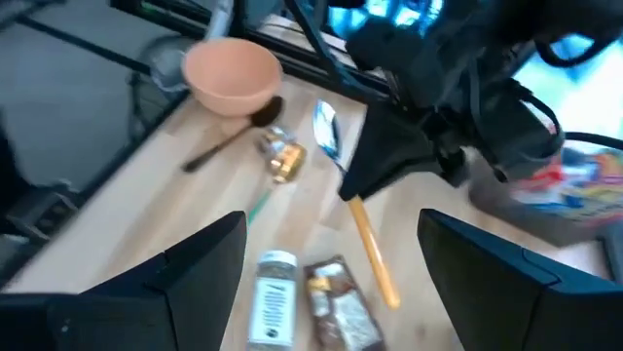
How far should I advance the hand so its fingertips are level with the brown food packet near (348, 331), in inches? No need to be exact. Digits only.
7
I need to line up with the handle near (355, 204). How far sideways, in inches? No need to be exact.
right by 1
How much up-down offset separates the brown food packet from the TCP's approach line in the tool frame, in inches? No need to be exact.
down by 10
For the spice jar near (274, 311), give the up-or-down offset from the gripper's boresight in the wrist image. (in inches) No need to be exact.
down by 8
Estimate depth: the handle near (355, 204). (in inches) No need to be exact. Digits only.
10
Measure the sideways offset of the black spoon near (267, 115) from the jaws. (in inches) No need to be exact.
left by 3
Would a move to the left bring the gripper in line with the brown food packet? True or false?
false
